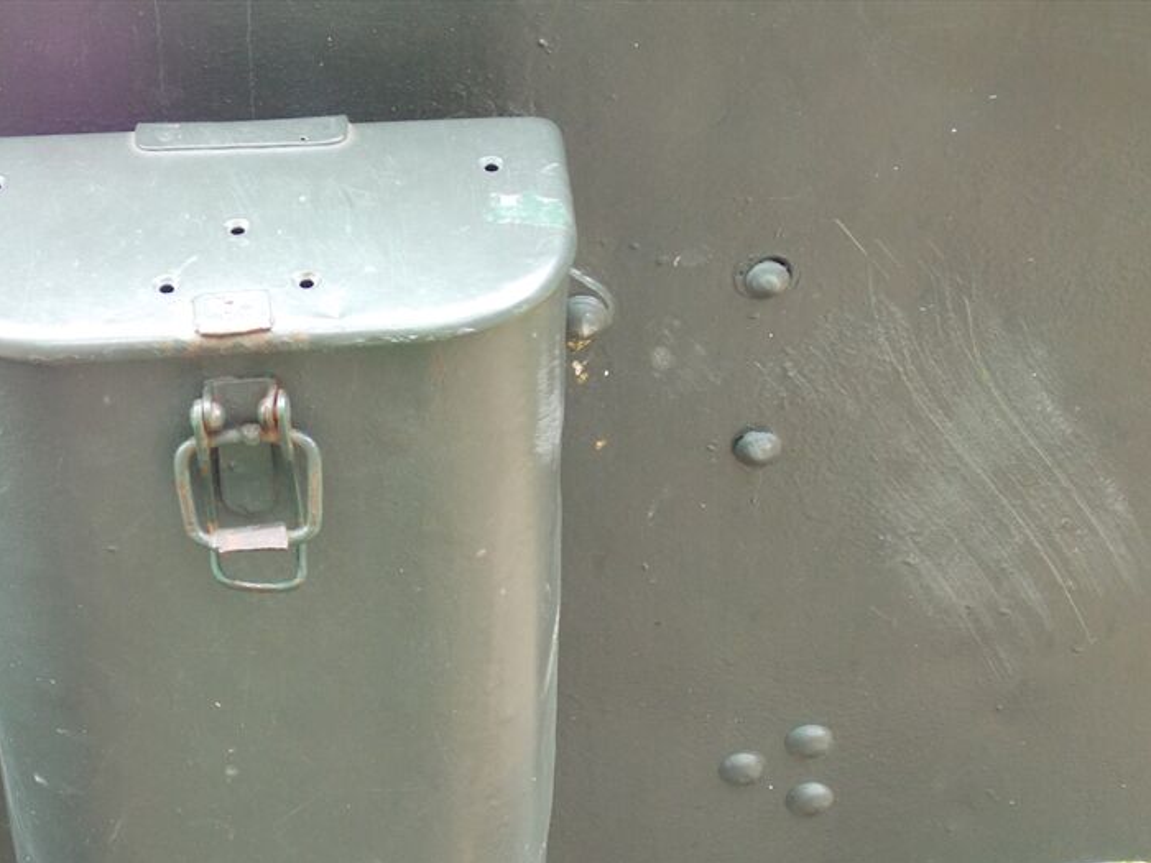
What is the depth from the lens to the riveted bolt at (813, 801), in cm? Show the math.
Edge pixels: (786, 799), (835, 799)
True span parallel to the image plane: about 2.2 cm
Span in the image = 835 - 786 = 49 px
Focal length: about 2530 px
Depth = focal length * true span / span in the image = 2530 * 2.2 / 49 = 113.6 cm
